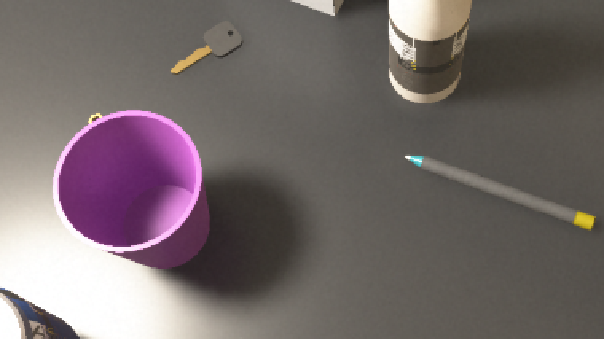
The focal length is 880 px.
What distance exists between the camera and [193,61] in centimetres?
63.5

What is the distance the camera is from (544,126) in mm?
595

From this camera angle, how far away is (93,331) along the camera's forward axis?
1.887 ft

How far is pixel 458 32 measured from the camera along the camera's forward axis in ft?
1.737

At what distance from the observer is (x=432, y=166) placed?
583mm

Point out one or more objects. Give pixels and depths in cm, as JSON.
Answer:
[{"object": "pen", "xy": [504, 191], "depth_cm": 57.1}, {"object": "bottle", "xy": [429, 15], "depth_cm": 50.7}, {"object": "cup", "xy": [134, 190], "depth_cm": 59.4}]

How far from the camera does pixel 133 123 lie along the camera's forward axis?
0.535 metres
